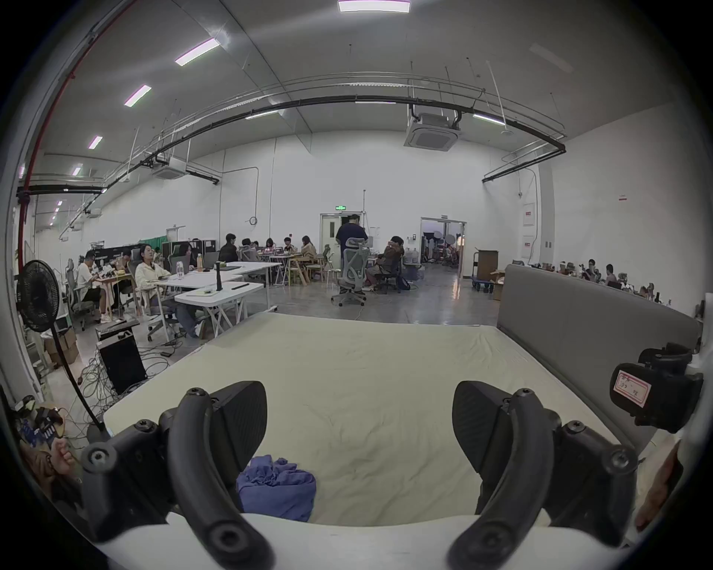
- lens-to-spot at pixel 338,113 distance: 5.24 m
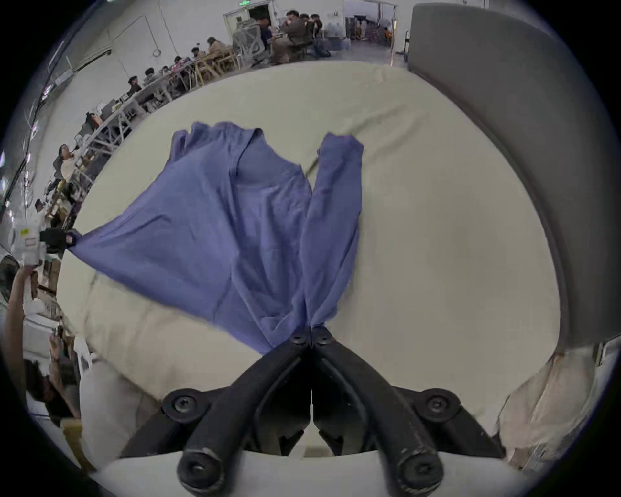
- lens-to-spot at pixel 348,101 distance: 0.40 m
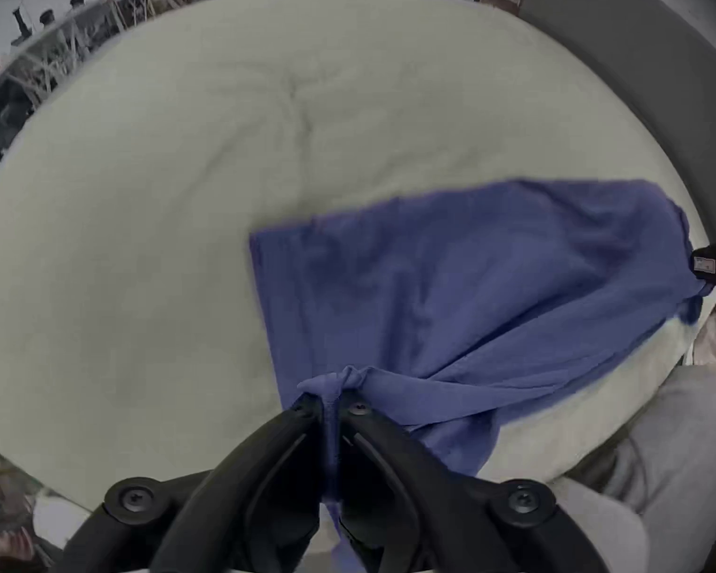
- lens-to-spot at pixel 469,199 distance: 0.20 m
